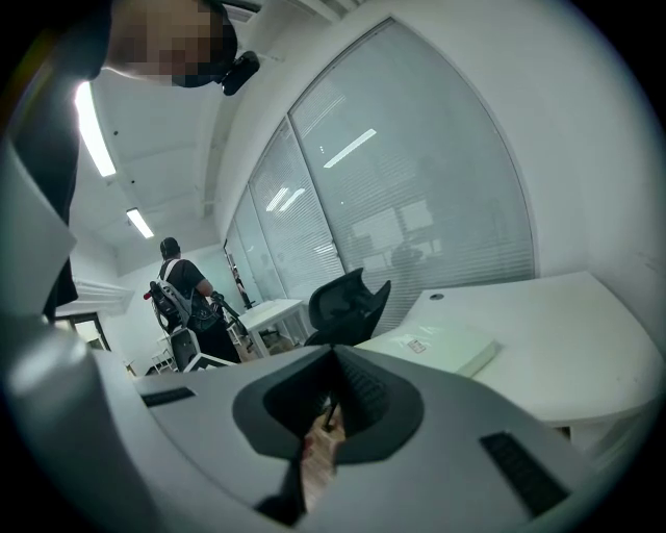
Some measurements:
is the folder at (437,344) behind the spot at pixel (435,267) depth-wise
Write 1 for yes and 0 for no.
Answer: 0
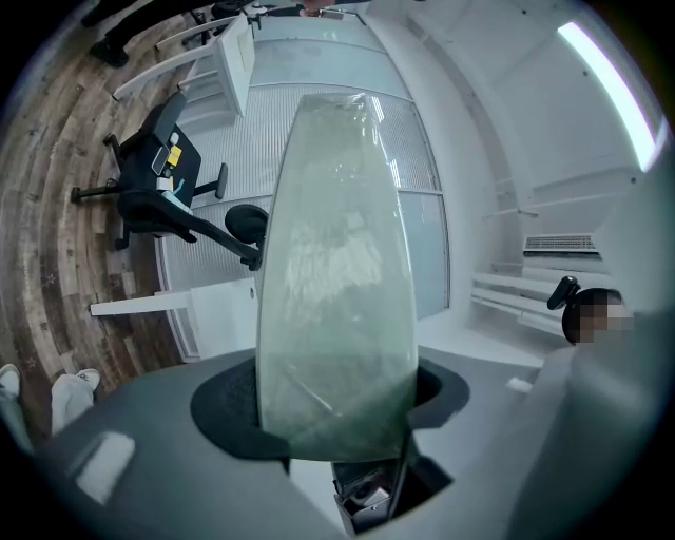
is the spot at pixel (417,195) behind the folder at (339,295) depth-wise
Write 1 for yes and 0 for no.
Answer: 1
